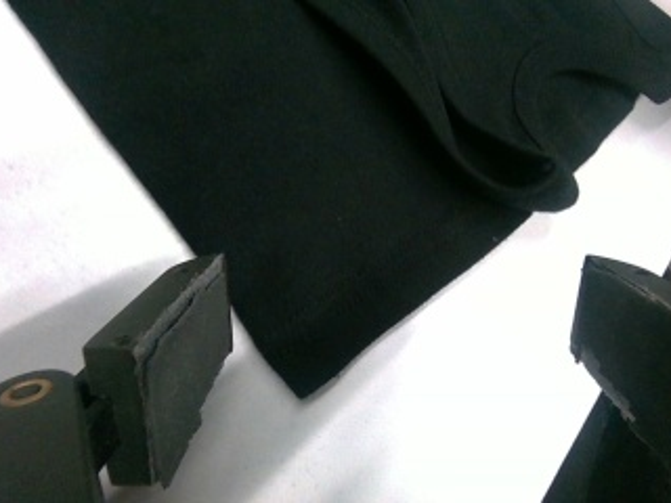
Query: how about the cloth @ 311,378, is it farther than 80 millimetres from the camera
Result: yes
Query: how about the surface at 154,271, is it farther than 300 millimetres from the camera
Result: no
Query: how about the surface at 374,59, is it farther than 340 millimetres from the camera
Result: no
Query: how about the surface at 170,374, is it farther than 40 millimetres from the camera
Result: yes
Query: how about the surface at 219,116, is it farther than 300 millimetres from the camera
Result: no
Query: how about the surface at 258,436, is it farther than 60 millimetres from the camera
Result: yes
